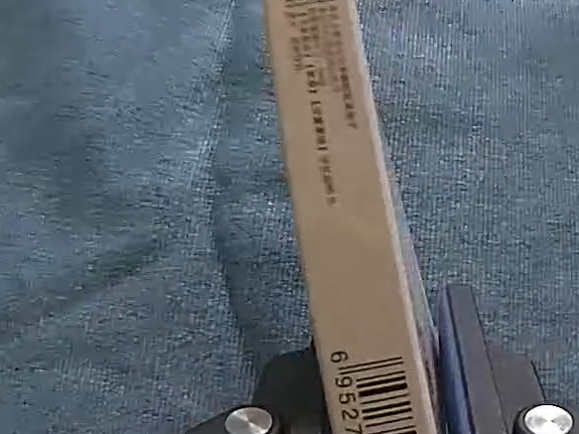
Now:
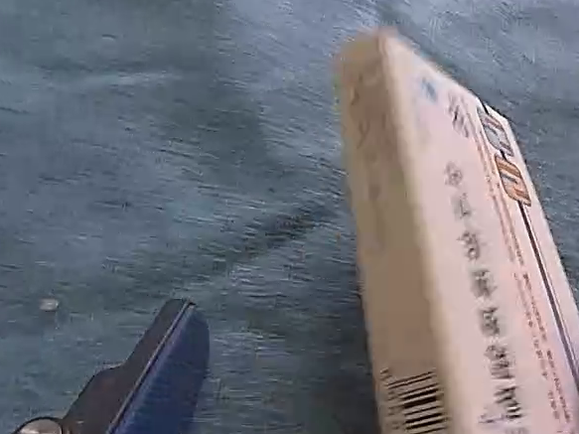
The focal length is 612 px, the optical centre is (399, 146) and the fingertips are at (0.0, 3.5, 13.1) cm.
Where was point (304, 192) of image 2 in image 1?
[138, 225]
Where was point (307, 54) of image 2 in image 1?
[152, 68]
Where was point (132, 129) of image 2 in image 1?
out of view
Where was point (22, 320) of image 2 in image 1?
out of view
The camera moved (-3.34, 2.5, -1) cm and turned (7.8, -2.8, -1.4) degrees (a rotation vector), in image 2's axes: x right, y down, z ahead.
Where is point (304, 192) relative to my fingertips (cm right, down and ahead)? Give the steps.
Same point in image 1: (138, 225)
Lens distortion: too large to triangulate
Depth by eye ≈ 14.5 cm
Right of the camera = (x − centre x) × depth / focal length = (304 − 399) × 14.5 / 612 = -2.3 cm
Down from the camera = (y − centre y) × depth / focal length = (192 − 146) × 14.5 / 612 = 1.1 cm
Offset = (right, down, depth) − fingertips = (-2.3, 1.1, 14.5) − (0.0, 3.5, 13.1) = (-2.3, -2.4, 1.4) cm
Would the fingertips close on that exact spot? no
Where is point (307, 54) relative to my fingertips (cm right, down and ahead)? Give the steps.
Same point in image 1: (152, 68)
Lens distortion: too large to triangulate
Depth by eye ≈ 17.1 cm
Right of the camera = (x − centre x) × depth / focal length = (307 − 399) × 17.1 / 612 = -2.6 cm
Down from the camera = (y − centre y) × depth / focal length = (54 − 146) × 17.1 / 612 = -2.6 cm
Offset = (right, down, depth) − fingertips = (-2.6, -2.6, 17.1) − (0.0, 3.5, 13.1) = (-2.6, -6.1, 4.0) cm
Would the fingertips close on that exact spot? no
